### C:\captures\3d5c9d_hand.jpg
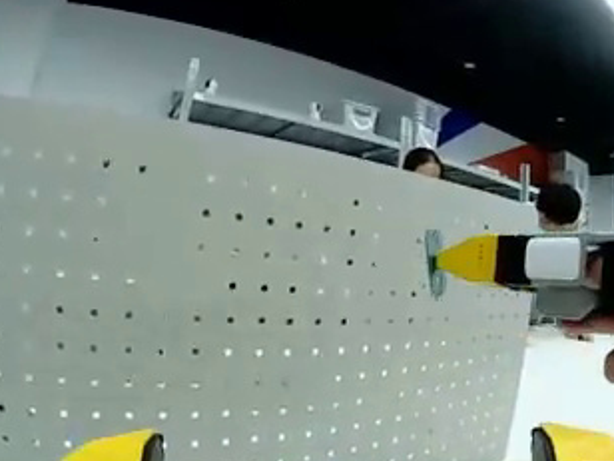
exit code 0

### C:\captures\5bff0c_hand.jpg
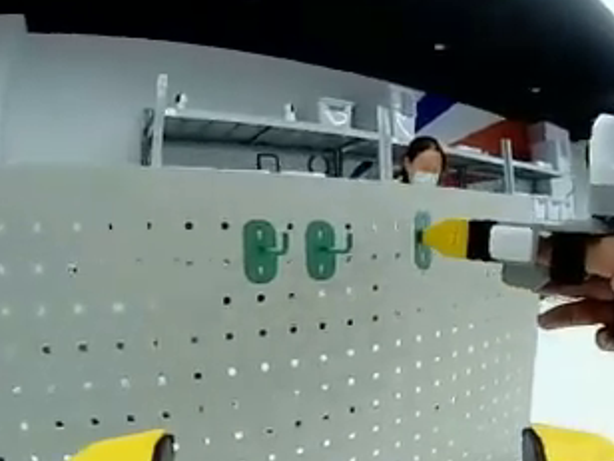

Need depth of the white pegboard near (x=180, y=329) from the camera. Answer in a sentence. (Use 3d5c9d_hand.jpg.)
The range from the camera to the white pegboard near (x=180, y=329) is 29.4 centimeters.
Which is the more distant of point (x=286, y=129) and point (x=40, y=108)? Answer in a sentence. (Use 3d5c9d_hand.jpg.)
Of the two, point (x=286, y=129) and point (x=40, y=108), the farther is point (x=286, y=129).
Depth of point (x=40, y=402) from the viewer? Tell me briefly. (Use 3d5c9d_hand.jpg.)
Along the camera's viewing axis, point (x=40, y=402) is 24.2 centimeters out.
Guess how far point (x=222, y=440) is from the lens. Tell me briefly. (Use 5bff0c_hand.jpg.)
From the lens, point (x=222, y=440) is about 27.9 centimeters away.
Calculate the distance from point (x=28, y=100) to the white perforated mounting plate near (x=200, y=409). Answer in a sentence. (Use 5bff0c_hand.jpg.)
Point (x=28, y=100) and the white perforated mounting plate near (x=200, y=409) are 281.6 centimeters apart.
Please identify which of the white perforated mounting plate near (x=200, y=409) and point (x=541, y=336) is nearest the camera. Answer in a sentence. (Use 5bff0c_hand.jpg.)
Comparing the white perforated mounting plate near (x=200, y=409) with point (x=541, y=336), the nearer to the camera is the white perforated mounting plate near (x=200, y=409).
